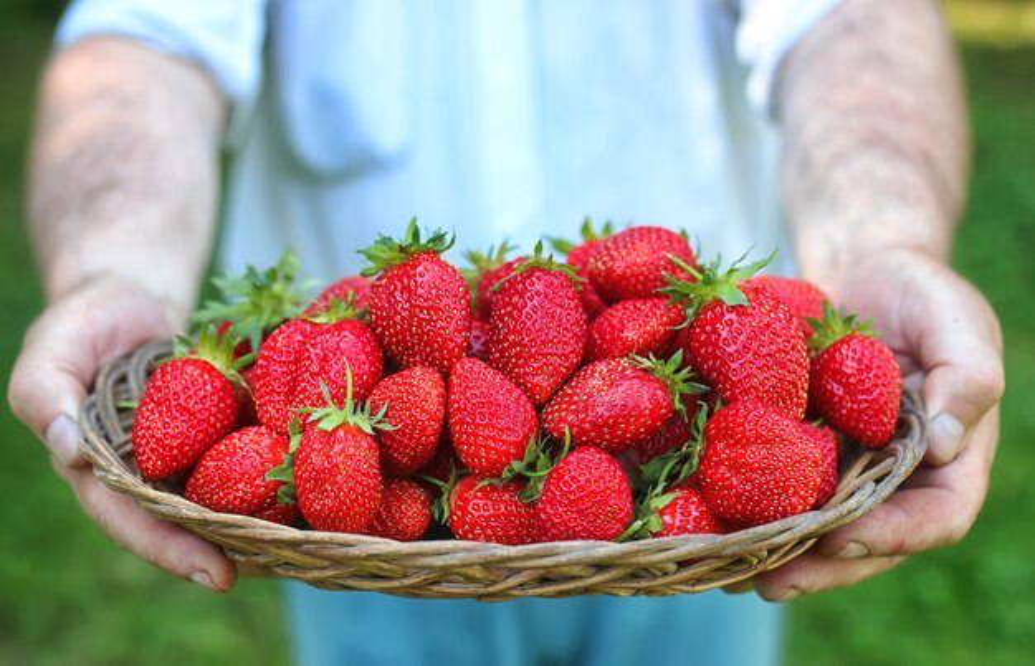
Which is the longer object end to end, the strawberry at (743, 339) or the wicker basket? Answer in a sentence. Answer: It's the wicker basket.
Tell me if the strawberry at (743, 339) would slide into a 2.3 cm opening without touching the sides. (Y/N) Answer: N.
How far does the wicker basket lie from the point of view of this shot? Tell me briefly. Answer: Maybe 62.0 cm.
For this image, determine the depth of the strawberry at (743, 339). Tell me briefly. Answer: 67.3 cm.
